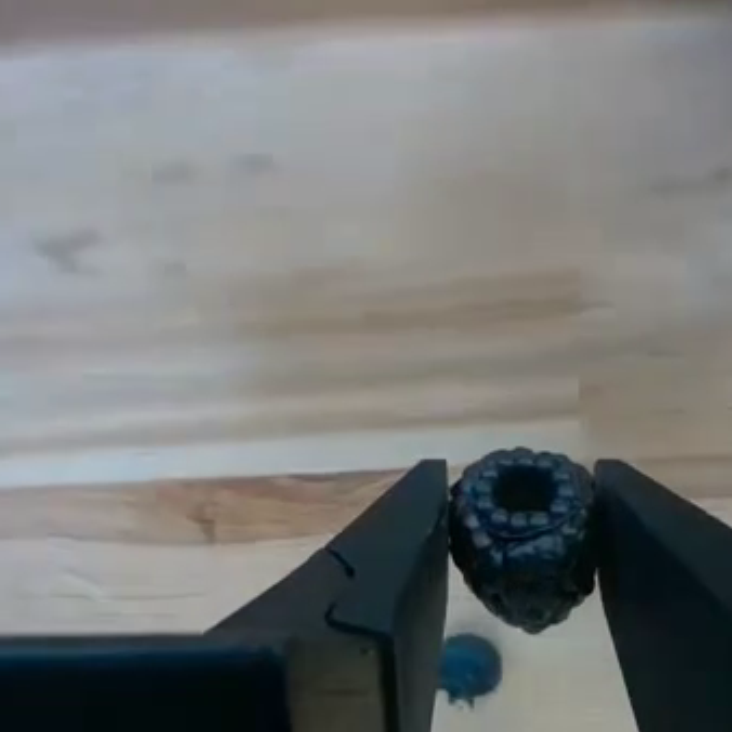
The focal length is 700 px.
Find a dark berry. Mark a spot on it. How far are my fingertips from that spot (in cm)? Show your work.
Where the fingertips would meet: pixel (534, 496), depth ≈ 11.0 cm
Dark berry: pixel (525, 536), depth ≈ 9.3 cm
Forward = object depth − fingertip depth = 9.3 − 11.0 = -1.7 cm
Right of the fingertips ≈ -0.3 cm
Down from the fingertips ≈ 0.2 cm
Distance = √(forward² + right² + down²) = √((-1.7)² + (-0.3)² + 0.2²) = 1.7 cm
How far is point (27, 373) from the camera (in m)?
0.147
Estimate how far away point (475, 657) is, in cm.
15.2
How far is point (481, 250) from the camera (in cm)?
14.1
